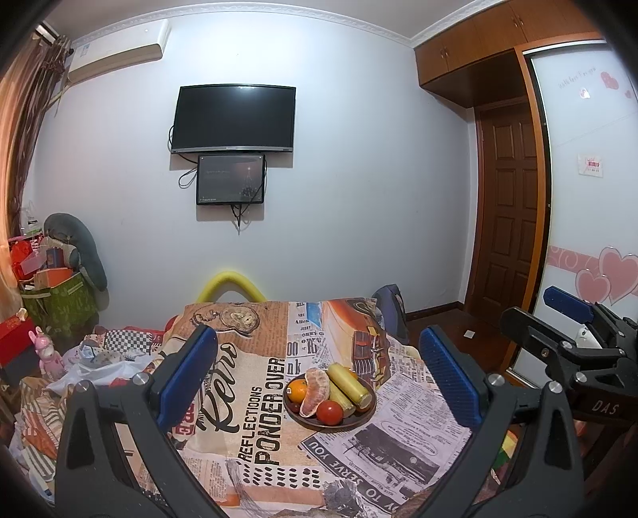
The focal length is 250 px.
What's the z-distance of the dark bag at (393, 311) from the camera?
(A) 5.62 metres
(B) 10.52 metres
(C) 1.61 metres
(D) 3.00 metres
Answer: (C) 1.61 metres
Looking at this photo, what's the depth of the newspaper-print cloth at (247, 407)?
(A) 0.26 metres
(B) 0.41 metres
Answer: (B) 0.41 metres
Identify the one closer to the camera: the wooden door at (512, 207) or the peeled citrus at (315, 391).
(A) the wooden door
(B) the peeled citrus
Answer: (B) the peeled citrus
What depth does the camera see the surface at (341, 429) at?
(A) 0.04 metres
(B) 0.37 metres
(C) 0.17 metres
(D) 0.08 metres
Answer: (B) 0.37 metres
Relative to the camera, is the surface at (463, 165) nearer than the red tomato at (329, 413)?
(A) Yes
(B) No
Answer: (B) No
